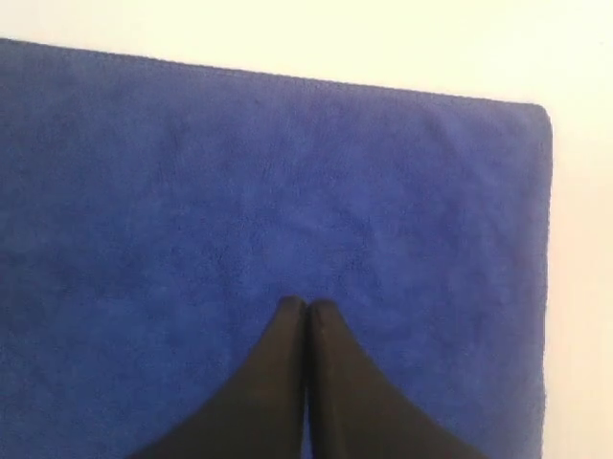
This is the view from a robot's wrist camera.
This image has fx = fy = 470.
Q: Estimate the real-world distance between the spot at pixel (x=381, y=144) and the spot at pixel (x=308, y=204).
Options: 44 millimetres | 84 millimetres
A: 44 millimetres
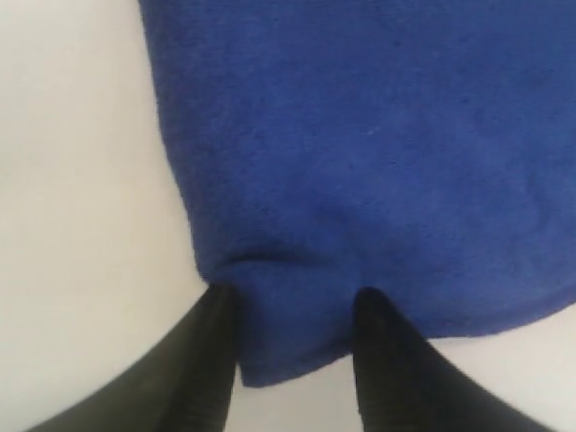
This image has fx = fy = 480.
Q: Estimate the real-world distance between the spot at pixel (x=470, y=96) and the spot at pixel (x=386, y=142).
Options: 29 millimetres | 50 millimetres
A: 29 millimetres
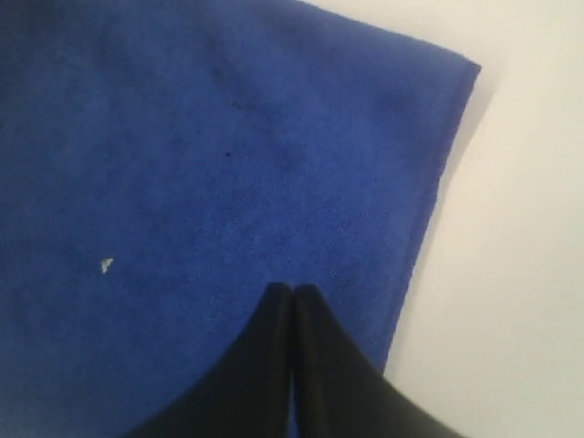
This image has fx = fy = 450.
Q: Estimate the real-world distance between the spot at pixel (x=547, y=252) and the spot at pixel (x=286, y=46).
Options: 207 millimetres | 130 millimetres | 81 millimetres | 331 millimetres
A: 130 millimetres
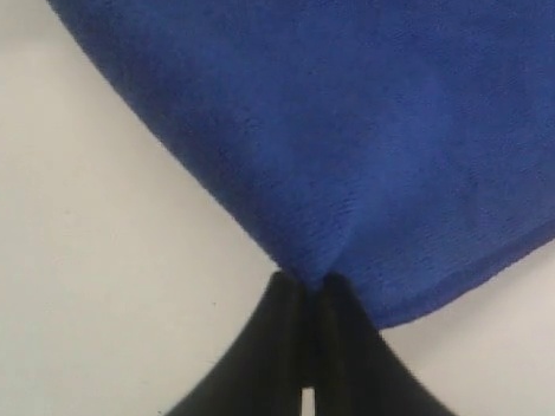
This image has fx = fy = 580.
Q: Estimate the real-world distance between the spot at pixel (x=342, y=353) and the spot at pixel (x=101, y=352).
Options: 265 millimetres | 538 millimetres | 130 millimetres
A: 130 millimetres
